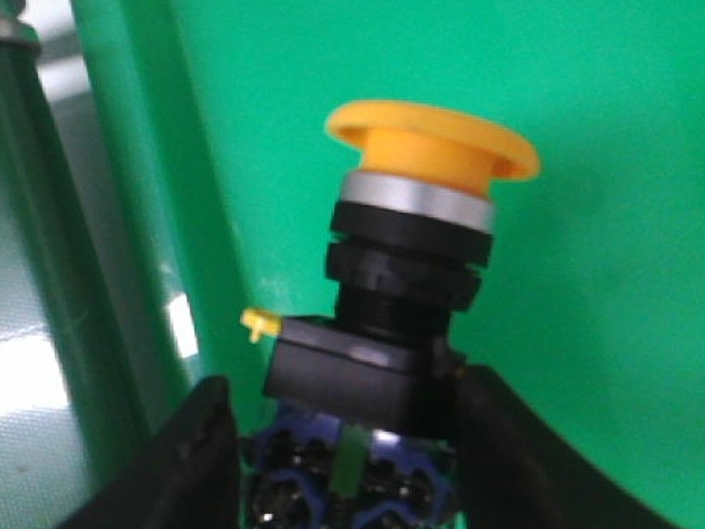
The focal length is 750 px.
> which one is more distant the green tray at pixel (x=648, y=79) or the button at pixel (x=389, y=321)
The green tray is more distant.
> Looking at this photo, is the surface at (x=225, y=148) farther from the camera than the surface at (x=69, y=329)?
yes
> From the camera's point of view, is the surface at (x=458, y=361) or the surface at (x=590, y=228) farther away?
It's the surface at (x=590, y=228).
